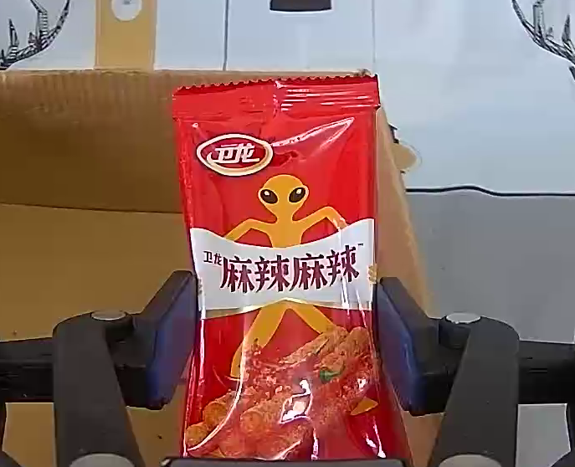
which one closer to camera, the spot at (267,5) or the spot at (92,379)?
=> The spot at (92,379).
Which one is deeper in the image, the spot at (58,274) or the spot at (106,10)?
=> The spot at (106,10).
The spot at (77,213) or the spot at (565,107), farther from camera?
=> The spot at (565,107).
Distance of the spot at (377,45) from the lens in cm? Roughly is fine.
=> 55cm.
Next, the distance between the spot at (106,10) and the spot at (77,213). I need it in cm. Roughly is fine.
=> 25cm.
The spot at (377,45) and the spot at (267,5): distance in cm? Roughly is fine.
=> 11cm.
